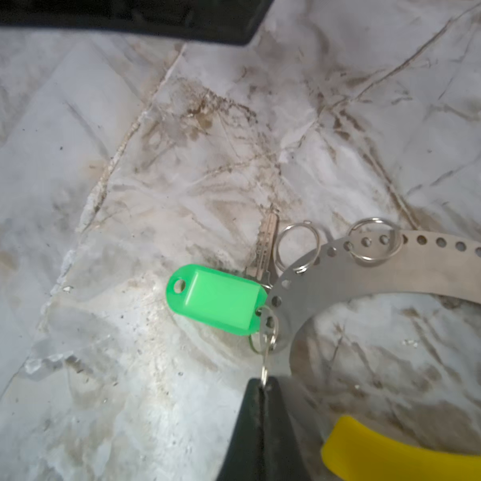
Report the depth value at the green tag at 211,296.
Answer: ~5 inches
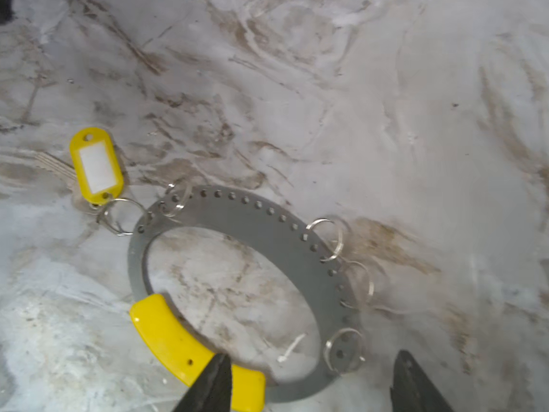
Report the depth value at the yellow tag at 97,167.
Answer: ~7 inches
